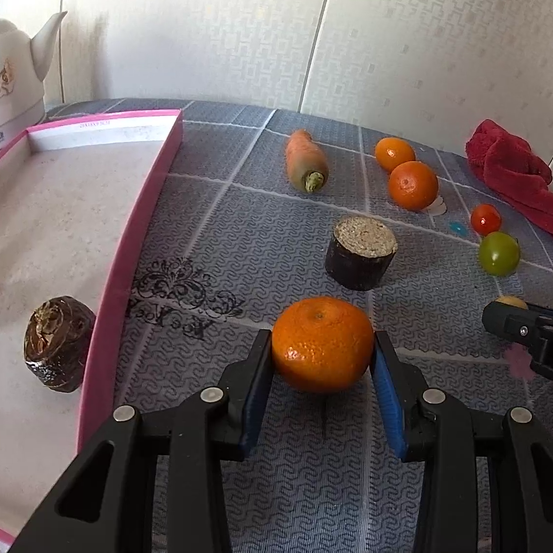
> Would you mind estimating how wide the big orange mandarin located at (322, 338) is? Use meters. Number only.
0.036
> The big orange mandarin located at (322, 338) — depth? Use meters. Number only.
0.099
> Need depth of the carrot from the camera. Use meters. Number only.
0.198
> What is the depth value of the pink-rimmed tray? Use meters. Number only.
0.139
> Find the distance between the red tomato and the camera. Use meters. Number only.
0.225
